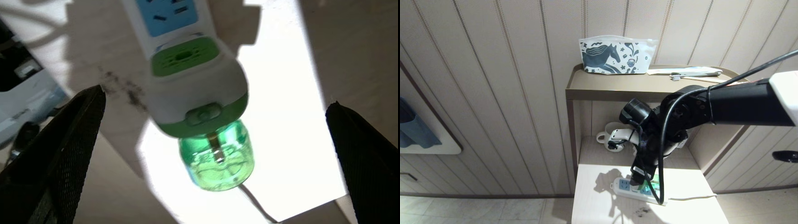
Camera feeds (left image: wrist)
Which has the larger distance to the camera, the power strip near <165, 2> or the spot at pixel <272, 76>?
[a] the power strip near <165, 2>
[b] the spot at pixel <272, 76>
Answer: [b] the spot at pixel <272, 76>
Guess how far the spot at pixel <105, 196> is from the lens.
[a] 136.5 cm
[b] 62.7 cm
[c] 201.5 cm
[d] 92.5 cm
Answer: [a] 136.5 cm
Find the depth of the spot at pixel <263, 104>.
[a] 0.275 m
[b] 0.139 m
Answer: [a] 0.275 m
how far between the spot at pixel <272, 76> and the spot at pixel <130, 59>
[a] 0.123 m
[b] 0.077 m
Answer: [a] 0.123 m
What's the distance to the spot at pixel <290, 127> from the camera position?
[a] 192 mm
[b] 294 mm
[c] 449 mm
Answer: [b] 294 mm
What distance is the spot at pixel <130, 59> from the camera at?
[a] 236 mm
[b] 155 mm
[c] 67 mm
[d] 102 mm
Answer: [a] 236 mm
